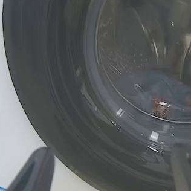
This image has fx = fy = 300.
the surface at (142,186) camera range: 41.3 cm
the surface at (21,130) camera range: 45.9 cm
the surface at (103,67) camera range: 41.5 cm
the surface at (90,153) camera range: 41.6 cm
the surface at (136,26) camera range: 39.0 cm
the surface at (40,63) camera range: 38.1 cm
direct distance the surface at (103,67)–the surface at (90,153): 12.2 cm
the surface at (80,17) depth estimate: 37.8 cm
